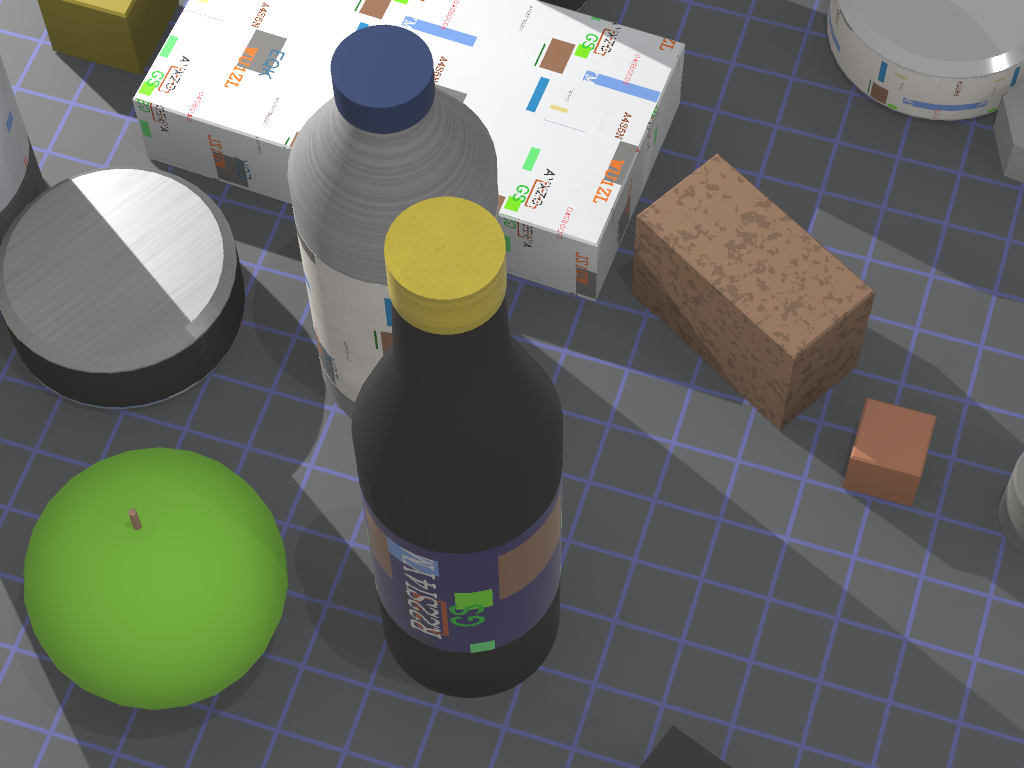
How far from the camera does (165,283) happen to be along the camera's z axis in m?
0.776

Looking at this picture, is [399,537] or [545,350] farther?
[545,350]

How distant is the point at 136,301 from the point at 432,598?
0.175 metres

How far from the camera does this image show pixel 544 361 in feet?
2.625

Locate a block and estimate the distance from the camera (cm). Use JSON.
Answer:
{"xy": [889, 452], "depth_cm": 75.4}

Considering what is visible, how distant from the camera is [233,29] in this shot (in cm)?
82.5

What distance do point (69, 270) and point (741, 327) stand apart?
0.234 m

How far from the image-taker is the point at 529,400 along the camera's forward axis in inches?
23.94

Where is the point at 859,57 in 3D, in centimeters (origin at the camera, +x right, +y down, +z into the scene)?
(13.0, -12.2, 83.7)

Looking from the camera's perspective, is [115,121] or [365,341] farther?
[115,121]

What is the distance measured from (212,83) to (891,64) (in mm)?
249

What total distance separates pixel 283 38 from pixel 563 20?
0.339 feet

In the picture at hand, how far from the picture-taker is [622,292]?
2.669 feet

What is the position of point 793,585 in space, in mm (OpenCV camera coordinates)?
(95, 68, 757)

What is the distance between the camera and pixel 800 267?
29.76 inches

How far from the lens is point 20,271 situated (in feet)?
2.558

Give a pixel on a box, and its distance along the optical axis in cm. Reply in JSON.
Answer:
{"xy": [501, 58], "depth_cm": 81.7}

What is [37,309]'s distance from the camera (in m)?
0.772

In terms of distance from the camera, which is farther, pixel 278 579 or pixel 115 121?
pixel 115 121
